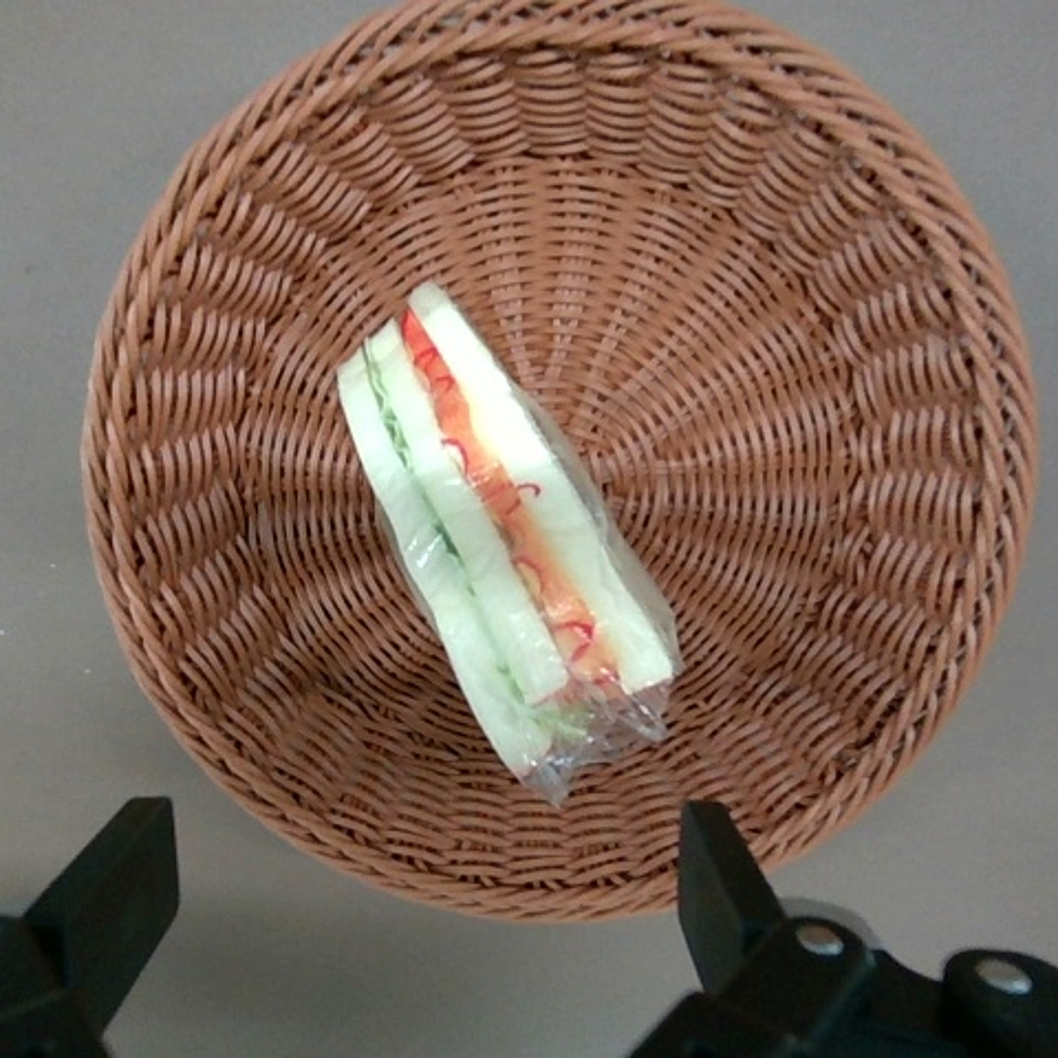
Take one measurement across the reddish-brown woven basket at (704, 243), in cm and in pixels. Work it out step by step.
Actual size ~ 29.0 cm
Edges: (84, 459), (1032, 459)
Size in the image = 1032 - 84 = 948 px
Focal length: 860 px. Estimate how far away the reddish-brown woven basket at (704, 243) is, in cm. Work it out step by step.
Distance = focal length * actual size / size in the image = 860 * 29.0 / 948 = 26.3 cm
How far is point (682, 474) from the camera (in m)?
0.308
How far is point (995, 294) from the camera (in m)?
0.248
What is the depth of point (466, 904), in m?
0.301
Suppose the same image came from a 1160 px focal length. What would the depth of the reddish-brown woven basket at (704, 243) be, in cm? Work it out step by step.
Distance = focal length * actual size / size in the image = 1160 * 29.0 / 948 = 35.5 cm
